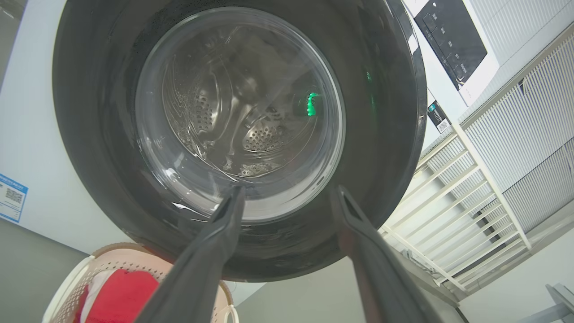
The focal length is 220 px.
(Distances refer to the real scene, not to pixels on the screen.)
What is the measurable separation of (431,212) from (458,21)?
188.7cm

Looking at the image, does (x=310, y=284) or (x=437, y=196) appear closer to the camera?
(x=310, y=284)

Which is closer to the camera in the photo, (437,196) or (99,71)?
(99,71)

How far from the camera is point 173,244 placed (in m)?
0.377

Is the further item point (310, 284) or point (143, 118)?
point (310, 284)

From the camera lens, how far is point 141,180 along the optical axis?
14.02 inches

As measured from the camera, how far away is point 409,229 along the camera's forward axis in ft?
6.366

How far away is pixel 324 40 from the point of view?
0.930 feet

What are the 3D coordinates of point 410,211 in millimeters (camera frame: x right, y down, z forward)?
(1032, 312, 1840)

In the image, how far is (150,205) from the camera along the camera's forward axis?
0.367 m

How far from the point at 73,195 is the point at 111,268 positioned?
15.8 centimetres

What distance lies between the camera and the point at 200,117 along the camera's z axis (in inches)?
15.54

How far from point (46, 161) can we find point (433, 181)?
205.8 centimetres

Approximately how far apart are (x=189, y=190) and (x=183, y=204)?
28 millimetres

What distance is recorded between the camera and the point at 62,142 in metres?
0.338

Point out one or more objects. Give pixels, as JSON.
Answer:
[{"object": "steel drum", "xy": [251, 135]}]

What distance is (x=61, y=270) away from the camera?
42.1 cm

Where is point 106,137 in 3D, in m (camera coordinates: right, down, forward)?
(-0.270, -0.056, 0.316)
